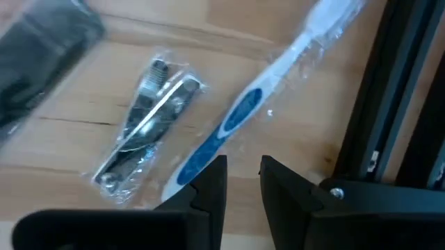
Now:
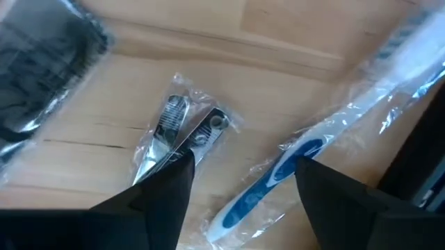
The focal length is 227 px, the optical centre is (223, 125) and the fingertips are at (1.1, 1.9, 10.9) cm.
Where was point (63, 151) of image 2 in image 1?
[58, 129]
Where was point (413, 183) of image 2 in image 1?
[362, 147]
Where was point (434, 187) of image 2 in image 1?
[377, 147]
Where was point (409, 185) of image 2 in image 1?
[360, 150]
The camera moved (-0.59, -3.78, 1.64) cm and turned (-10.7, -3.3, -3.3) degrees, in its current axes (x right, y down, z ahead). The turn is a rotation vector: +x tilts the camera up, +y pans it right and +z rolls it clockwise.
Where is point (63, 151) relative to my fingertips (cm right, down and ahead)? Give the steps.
Match in image 1: (58, 129)
Lens distortion: small
Corrected for the turn = (58, 129) rotated by (10.7, 3.3, 3.3) degrees = (76, 78)
Parallax in y = 78 - 151 = -73 px
Pixels from centre = 78 - 125 = -47 px
Depth = (focal length * move down - pixels from centre * move ahead) / parallax = (227 * (-3.78) - (-47) * 1.64) / (-73) = (-858.06 - (-77.08)) / (-73) = -780.98 / (-73) = 10.7 cm
Right of the camera = (x - centre x) * depth / focal length = (63 - 223) * 10.7 / 227 = -7.5 cm
Down from the camera = (y - centre y) * depth / focal length = (151 - 125) * 10.7 / 227 = 1.2 cm
From the fingertips = (right, down, depth) - fingertips = (-7.5, 1.2, 10.7) - (1.1, 1.9, 10.9) = (-8.6, -0.7, -0.2) cm
Between the fingers? no
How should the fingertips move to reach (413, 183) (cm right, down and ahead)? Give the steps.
Match in image 1: (362, 147)
Lens distortion: small
Corrected for the turn = (362, 147) rotated by (10.7, 3.3, 3.3) degrees = (380, 113)
Parallax in y = 113 - 183 = -70 px
Pixels from centre = 113 - 125 = -12 px
Depth = (focal length * move down - pixels from centre * move ahead) / parallax = (227 * (-3.78) - (-12) * 1.64) / (-70) = (-858.06 - (-19.68)) / (-70) = -838.38 / (-70) = 12.0 cm
Right of the camera ≈ 10.2 cm
Down from the camera ≈ 3.1 cm
From the fingertips = (right, down, depth) - fingertips = (10.2, 3.1, 12.0) - (1.1, 1.9, 10.9) = (9.1, 1.2, 1.1) cm
Between the fingers? no
